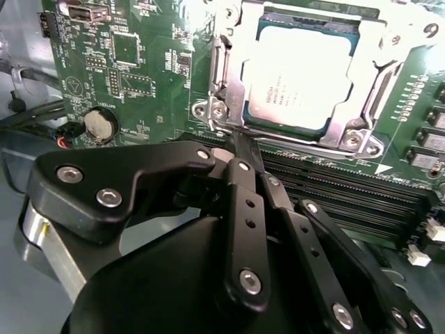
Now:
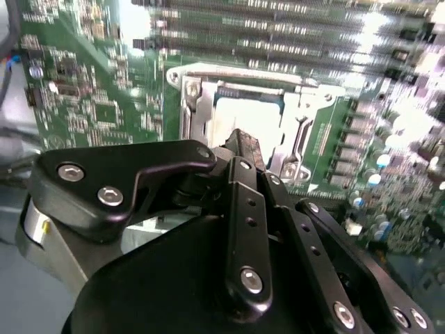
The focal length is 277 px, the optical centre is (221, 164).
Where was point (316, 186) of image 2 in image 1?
[389, 167]
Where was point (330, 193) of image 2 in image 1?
[408, 180]
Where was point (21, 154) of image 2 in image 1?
[46, 99]
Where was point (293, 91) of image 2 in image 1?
[376, 18]
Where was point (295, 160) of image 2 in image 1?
[364, 126]
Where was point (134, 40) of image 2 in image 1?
out of view
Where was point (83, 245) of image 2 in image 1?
on the gripper
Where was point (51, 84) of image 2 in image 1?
[61, 5]
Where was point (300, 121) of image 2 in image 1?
[379, 67]
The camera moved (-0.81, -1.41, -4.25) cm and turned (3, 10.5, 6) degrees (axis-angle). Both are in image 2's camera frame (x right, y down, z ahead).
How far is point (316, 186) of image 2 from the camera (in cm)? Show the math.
Match in image 1: (389, 167)
Lens distortion: small
Corrected for the turn = (389, 167) rotated by (-3, -10.5, -6) degrees = (326, 167)
Shift in y = 167 - 186 = -19 px
Pixels from centre = 167 - 164 = 3 px
Depth = (focal length * move down - pixels from centre * move ahead) / shift = (277 * (-1.41) - 3 * (-4.25)) / (-19) = (-390.57 - (-12.75)) / (-19) = -377.82 / (-19) = 19.9 cm
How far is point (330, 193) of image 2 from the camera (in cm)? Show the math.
Match in image 1: (408, 180)
Lens distortion: small
Corrected for the turn = (408, 180) rotated by (-3, -10.5, -6) degrees = (343, 177)
Shift in y = 177 - 193 = -16 px
Pixels from centre = 177 - 164 = 13 px
Depth = (focal length * move down - pixels from centre * move ahead) / shift = (277 * (-1.41) - 13 * (-4.25)) / (-16) = (-390.57 - (-55.25)) / (-16) = -335.32 / (-16) = 21.0 cm
